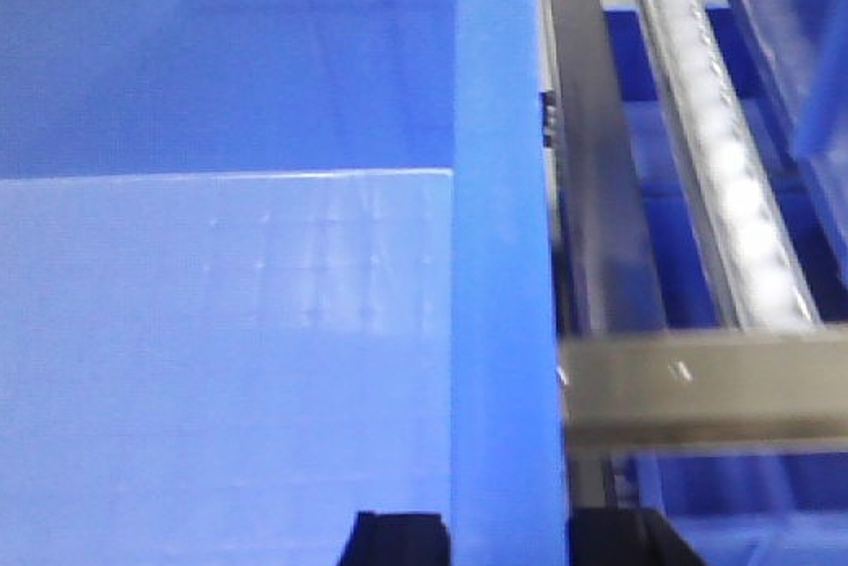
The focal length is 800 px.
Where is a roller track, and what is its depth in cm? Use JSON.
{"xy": [719, 162], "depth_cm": 47.6}
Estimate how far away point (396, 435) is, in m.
0.278
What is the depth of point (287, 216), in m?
0.310
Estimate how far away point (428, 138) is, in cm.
31.6
